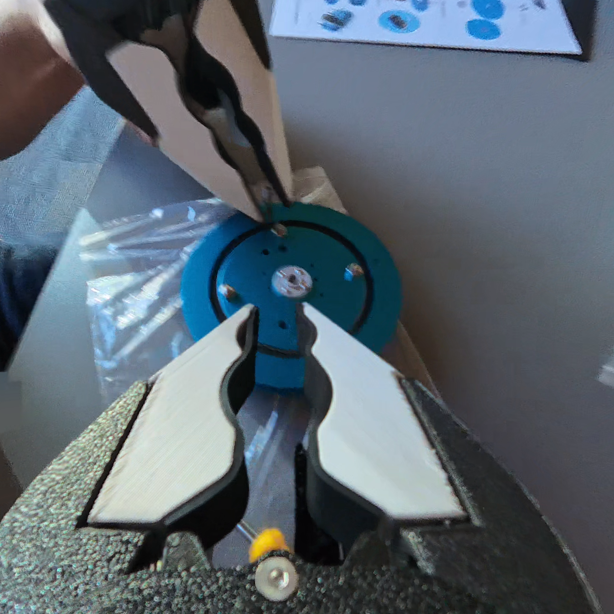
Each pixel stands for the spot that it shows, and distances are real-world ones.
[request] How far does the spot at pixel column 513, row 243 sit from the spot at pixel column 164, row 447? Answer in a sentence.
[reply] I'd say 26.8 centimetres.
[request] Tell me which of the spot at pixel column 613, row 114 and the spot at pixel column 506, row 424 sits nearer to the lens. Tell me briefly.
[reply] The spot at pixel column 506, row 424, it seems.
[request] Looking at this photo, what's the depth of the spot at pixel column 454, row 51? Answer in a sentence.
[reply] Its depth is about 38.2 centimetres.
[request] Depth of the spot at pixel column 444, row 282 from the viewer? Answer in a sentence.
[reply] I'd estimate 24.6 centimetres.
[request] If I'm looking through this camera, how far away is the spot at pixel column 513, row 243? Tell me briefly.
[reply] Roughly 26.7 centimetres from the viewpoint.
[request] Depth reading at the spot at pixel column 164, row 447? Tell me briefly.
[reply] About 7.1 centimetres from the camera.
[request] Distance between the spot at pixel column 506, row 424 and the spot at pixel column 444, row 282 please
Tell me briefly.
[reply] Best guess: 9.3 centimetres.
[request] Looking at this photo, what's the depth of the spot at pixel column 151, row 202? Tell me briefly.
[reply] About 26.1 centimetres from the camera.
